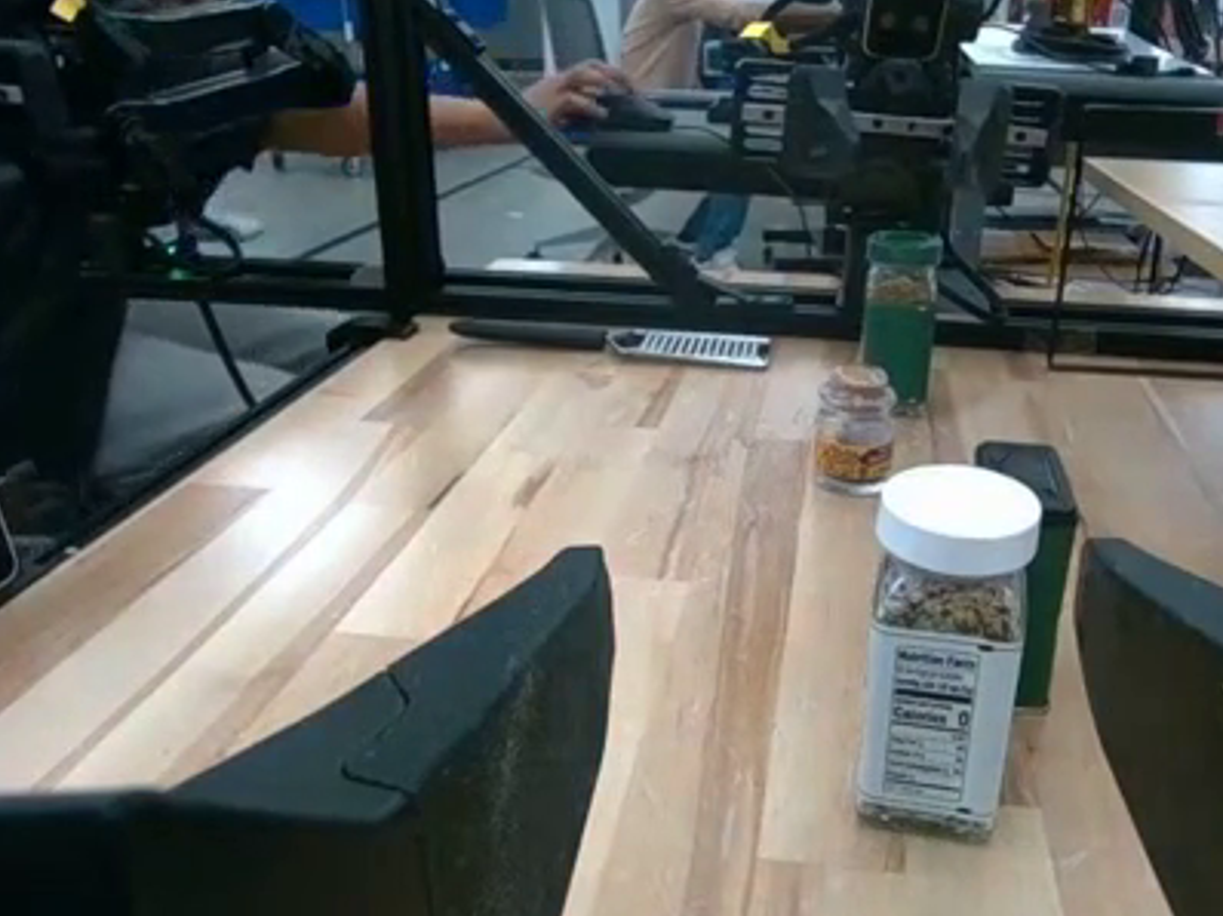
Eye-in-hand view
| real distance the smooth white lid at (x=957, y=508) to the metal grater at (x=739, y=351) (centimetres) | 45.3 |
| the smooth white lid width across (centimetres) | 4.2 |
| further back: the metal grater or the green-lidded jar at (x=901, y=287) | metal grater |
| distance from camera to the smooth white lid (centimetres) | 27.5 |
